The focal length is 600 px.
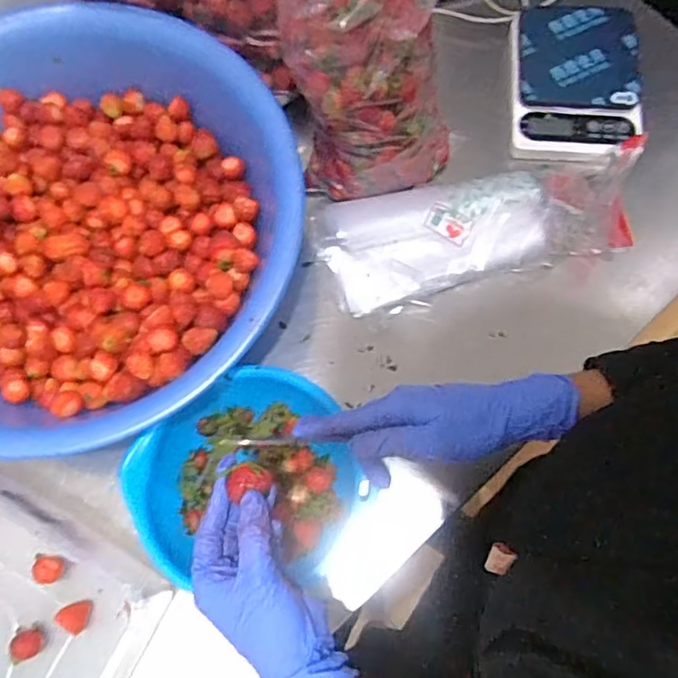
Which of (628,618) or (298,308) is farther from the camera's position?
(298,308)

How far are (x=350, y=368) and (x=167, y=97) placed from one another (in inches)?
12.99

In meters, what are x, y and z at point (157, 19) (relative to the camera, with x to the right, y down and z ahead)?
(-0.170, -0.300, 0.564)

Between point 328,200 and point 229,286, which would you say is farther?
point 328,200

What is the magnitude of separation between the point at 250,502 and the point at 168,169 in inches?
14.27

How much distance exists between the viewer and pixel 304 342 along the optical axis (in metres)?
0.602

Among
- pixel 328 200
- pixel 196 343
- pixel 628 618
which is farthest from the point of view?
pixel 328 200

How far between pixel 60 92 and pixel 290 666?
57.6 cm

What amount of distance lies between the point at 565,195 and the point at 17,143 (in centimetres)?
55.4

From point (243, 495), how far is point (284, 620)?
7.6 cm

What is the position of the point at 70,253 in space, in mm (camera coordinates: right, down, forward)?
(-248, -79, 555)

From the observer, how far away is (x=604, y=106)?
2.145 feet

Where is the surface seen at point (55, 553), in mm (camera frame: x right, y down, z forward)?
(-243, 184, 516)

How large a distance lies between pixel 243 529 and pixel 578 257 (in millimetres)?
452

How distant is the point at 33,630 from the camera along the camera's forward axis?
0.522 meters

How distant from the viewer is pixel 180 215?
0.590 meters

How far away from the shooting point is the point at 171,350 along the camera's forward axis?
0.504 m

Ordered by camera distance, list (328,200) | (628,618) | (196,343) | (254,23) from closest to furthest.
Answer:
(628,618) < (196,343) < (254,23) < (328,200)

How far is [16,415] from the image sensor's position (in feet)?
1.744

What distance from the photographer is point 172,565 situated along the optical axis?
480 millimetres

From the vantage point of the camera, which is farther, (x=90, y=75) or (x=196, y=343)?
(x=90, y=75)

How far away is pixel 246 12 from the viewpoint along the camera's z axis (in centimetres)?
56.5

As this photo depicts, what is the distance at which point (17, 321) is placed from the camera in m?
0.561
